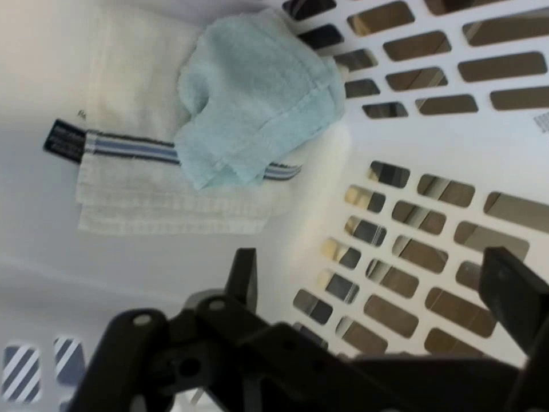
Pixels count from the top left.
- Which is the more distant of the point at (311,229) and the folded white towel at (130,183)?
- the point at (311,229)
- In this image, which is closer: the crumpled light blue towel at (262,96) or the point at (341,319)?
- the crumpled light blue towel at (262,96)
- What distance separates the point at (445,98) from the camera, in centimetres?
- approx. 37.9 cm
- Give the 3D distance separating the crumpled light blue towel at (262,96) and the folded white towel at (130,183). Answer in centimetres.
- approx. 12.9 cm
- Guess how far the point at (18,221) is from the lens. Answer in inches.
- approx. 12.9 in
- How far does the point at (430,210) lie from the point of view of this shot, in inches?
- approx. 17.1 in
